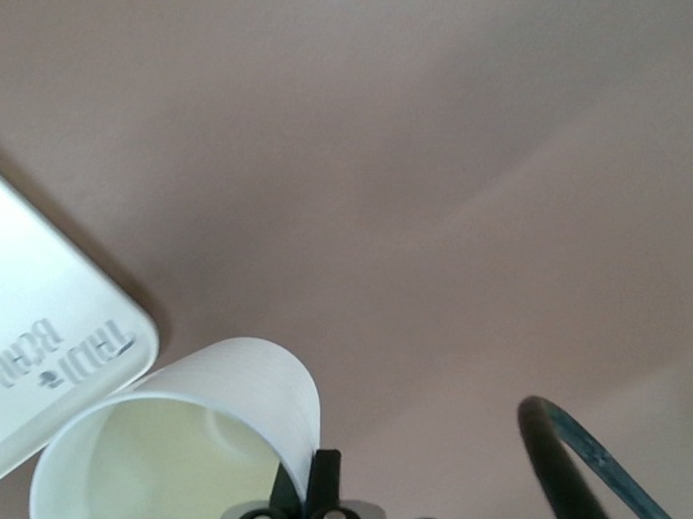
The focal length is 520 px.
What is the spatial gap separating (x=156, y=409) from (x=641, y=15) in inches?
12.96

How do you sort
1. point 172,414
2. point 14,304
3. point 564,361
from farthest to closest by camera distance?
point 564,361 > point 14,304 > point 172,414

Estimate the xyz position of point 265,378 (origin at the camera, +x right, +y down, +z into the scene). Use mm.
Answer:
(-24, 36, 156)

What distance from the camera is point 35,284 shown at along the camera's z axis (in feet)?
1.11

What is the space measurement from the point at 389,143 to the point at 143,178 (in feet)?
0.50

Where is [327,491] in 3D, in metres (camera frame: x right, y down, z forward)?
(-0.005, 0.059, 0.130)

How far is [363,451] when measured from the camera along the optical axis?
414 millimetres

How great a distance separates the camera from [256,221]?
0.34m

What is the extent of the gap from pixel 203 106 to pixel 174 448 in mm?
203

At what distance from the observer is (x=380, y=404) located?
397mm

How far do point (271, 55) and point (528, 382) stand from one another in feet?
0.97

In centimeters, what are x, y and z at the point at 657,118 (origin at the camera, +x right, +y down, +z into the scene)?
(19.3, -8.7, 32.7)

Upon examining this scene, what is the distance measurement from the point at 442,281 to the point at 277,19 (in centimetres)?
19.3

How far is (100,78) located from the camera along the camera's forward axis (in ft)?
0.98

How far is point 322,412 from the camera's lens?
0.40 metres

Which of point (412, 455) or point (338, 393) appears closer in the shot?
point (338, 393)

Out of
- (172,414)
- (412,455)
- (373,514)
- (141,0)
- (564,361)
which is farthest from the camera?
(412,455)

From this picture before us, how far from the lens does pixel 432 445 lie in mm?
415

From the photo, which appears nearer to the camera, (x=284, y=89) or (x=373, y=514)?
(x=373, y=514)

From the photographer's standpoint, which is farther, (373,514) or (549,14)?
(549,14)

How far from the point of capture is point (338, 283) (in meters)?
0.36

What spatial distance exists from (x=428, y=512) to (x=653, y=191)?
312 mm

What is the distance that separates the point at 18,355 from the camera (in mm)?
357
